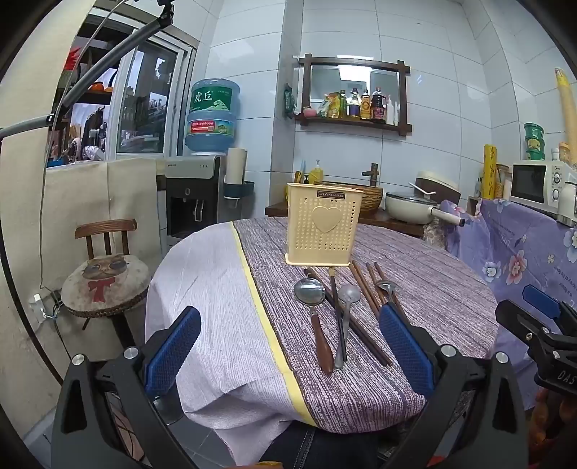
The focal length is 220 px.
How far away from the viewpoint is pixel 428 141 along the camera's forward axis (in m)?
1.135

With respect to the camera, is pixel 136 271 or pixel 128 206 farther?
pixel 128 206

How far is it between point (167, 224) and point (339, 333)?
1068mm

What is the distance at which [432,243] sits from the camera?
886 mm

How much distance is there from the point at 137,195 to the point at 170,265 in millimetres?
706

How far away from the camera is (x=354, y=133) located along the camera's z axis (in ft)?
4.172

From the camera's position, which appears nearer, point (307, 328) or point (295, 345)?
point (295, 345)

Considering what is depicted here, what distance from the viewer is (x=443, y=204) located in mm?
888

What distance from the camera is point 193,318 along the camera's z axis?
0.312 ft

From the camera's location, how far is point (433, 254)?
545mm

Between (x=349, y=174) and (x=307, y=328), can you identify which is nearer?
(x=307, y=328)

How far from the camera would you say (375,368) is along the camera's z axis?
0.612 feet

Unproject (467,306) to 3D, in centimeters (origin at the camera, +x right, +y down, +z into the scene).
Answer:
(31.2, 11.3, 28.2)

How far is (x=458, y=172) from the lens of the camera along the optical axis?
1.122 meters

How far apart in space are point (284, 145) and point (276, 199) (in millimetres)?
333

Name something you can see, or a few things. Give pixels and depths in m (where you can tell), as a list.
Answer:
- yellow band (261, 307)
- cat cushion (106, 278): 0.461 m
- metal spoon (349, 294): 0.310 m
- cream perforated utensil holder (324, 229): 0.408 m
- wooden-handled spoon (310, 292): 0.303 m

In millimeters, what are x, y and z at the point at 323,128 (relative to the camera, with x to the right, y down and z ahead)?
(228, -752, 1317)

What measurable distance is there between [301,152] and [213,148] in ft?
2.137
